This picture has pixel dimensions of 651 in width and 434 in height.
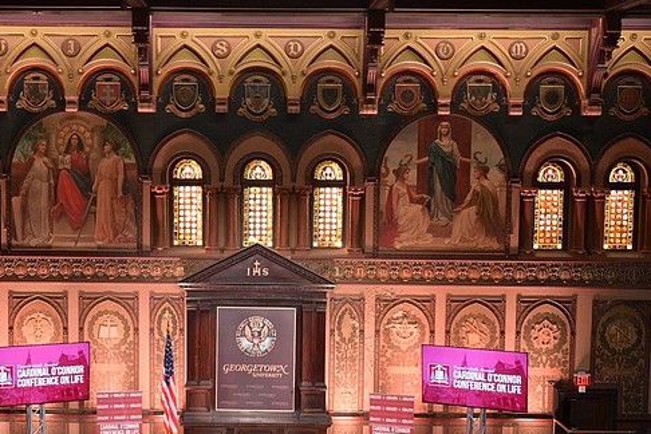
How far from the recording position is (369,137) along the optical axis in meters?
22.1

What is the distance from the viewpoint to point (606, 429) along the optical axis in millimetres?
22354

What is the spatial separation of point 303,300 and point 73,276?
4582 millimetres

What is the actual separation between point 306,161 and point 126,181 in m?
3.58

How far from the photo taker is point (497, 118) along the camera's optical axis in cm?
2223

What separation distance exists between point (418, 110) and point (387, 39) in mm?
1525

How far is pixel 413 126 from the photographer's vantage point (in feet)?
72.7

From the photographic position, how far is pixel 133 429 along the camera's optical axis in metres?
19.5

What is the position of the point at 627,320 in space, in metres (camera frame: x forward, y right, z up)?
(22.41, 5.94, -2.06)

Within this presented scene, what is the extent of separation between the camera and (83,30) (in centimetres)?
2129

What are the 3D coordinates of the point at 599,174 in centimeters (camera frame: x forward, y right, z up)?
(2232, 535, 82)

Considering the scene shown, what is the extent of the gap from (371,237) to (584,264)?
13.8 feet

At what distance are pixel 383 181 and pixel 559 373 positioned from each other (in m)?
5.17

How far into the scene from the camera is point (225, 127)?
21939mm

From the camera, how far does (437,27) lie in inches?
850

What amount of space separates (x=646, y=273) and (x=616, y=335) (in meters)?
1.34

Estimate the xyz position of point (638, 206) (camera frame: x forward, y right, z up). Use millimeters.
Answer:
(22529, 6157, 187)

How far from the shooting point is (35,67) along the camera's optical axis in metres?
21.4
